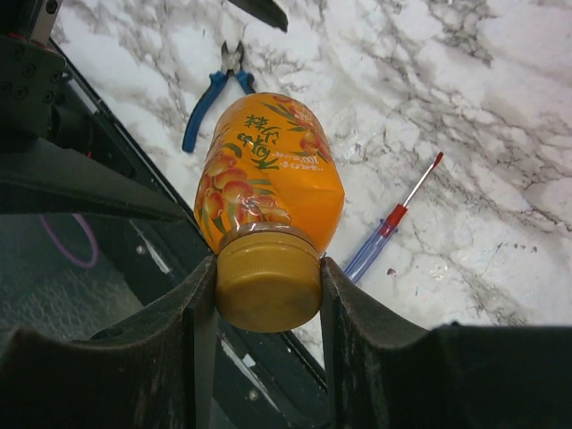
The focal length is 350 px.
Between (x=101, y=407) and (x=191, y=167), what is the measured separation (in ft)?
1.431

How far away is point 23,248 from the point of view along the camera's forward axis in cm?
51.5

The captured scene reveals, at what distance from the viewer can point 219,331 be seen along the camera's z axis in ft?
0.355

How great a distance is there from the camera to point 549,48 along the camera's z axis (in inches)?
14.91

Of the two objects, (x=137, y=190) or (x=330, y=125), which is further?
(x=330, y=125)

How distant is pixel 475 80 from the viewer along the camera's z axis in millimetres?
393

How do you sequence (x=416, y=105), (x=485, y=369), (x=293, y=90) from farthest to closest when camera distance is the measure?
(x=293, y=90)
(x=416, y=105)
(x=485, y=369)

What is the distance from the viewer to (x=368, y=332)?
68 mm

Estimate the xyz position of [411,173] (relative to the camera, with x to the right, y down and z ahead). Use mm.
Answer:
(143, -50, 407)

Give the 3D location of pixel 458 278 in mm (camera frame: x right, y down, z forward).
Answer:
(193, 70, 396)

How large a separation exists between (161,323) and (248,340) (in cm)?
39.0

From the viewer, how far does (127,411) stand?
0.056 m

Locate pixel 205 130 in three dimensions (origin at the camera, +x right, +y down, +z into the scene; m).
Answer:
(-0.110, -0.113, 0.459)

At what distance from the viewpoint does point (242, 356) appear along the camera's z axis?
0.446 m

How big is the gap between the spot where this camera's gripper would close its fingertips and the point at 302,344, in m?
0.315

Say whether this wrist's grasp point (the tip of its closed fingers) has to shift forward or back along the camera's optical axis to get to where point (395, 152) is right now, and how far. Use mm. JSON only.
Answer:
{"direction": "forward", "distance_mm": 261}

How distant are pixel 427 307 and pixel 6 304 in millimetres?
596

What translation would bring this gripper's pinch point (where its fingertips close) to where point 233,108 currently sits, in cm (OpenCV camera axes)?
(-2.2, -7.5, 2.9)

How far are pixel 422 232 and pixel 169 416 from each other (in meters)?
0.379

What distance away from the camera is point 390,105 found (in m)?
0.412

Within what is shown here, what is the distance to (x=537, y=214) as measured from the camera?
38.0cm

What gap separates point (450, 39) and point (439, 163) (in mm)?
143

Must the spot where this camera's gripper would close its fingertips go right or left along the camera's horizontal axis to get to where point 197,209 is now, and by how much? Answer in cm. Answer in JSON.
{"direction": "left", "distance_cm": 3.3}

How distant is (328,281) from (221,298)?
34 millimetres

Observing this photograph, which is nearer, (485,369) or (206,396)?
(485,369)

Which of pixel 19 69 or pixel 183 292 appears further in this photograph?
pixel 19 69

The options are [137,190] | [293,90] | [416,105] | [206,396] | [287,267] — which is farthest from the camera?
[293,90]
